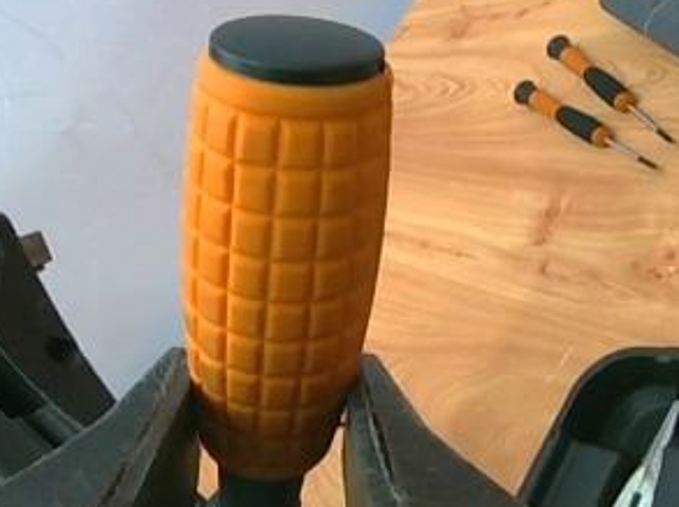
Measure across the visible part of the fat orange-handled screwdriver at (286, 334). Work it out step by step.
True size ≈ 2.4 cm
Opposite edges: (186, 330), (362, 338)
Size in the image = sqrt((362 - 186)^2 + (338 - 330)^2) = 176 px
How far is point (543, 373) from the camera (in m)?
0.446
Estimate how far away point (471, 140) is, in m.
0.609
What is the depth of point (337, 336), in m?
0.120
